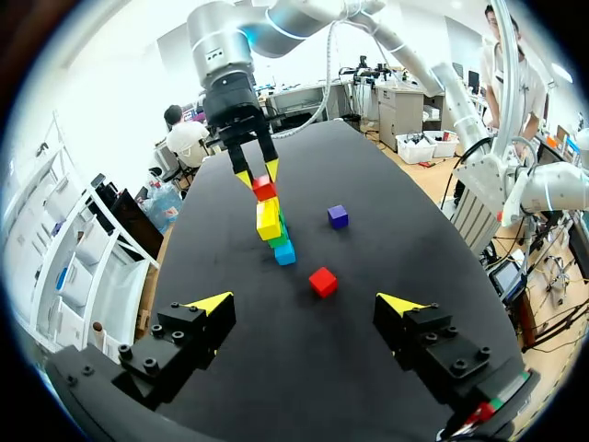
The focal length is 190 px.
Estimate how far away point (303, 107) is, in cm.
240.2
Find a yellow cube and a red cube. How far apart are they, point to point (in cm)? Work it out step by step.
Yellow cube: pixel (269, 229), depth ~ 29.3 cm
Red cube: pixel (324, 283), depth ~ 27.2 cm
Offset in the image plane ~ 11.3 cm
Depth offset = 29.3 - 27.2 = 2.1 cm
Distance = sqrt(offset in the image plane**2 + depth offset**2) = sqrt(11.3**2 + 2.1**2) = 11.5 cm
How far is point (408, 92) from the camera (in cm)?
140.8
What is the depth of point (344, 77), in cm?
202.7
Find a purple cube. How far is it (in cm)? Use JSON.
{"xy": [338, 215], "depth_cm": 35.6}
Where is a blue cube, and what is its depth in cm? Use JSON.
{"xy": [285, 255], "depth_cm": 32.2}
